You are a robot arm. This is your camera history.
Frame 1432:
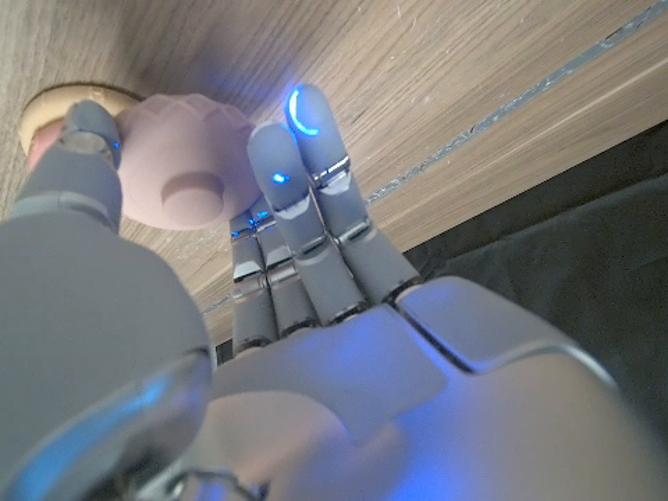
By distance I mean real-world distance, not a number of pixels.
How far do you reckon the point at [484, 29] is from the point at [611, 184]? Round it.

38cm.

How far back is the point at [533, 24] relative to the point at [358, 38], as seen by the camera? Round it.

4cm.

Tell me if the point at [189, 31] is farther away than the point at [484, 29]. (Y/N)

N.

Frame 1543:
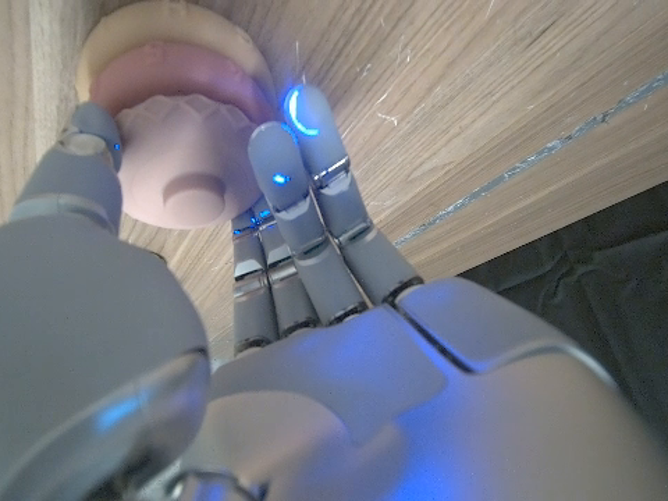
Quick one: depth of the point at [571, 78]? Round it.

23cm.

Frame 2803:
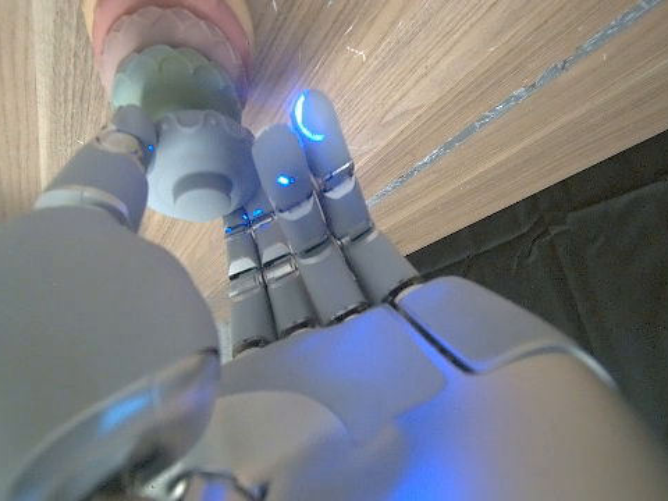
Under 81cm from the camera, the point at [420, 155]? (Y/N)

Y.

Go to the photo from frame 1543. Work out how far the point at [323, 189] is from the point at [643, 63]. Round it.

25cm.

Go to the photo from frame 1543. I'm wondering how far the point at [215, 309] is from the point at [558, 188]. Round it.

46cm.

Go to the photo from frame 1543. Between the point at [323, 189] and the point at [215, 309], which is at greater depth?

The point at [215, 309].

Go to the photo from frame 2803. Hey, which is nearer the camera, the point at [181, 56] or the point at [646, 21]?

The point at [181, 56].

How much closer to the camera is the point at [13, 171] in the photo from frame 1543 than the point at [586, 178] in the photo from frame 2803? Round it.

33cm.

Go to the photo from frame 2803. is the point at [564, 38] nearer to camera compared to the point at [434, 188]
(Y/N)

Y.

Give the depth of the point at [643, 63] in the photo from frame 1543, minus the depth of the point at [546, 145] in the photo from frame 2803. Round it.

-17cm.

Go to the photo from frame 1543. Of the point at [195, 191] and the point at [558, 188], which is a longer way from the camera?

The point at [558, 188].

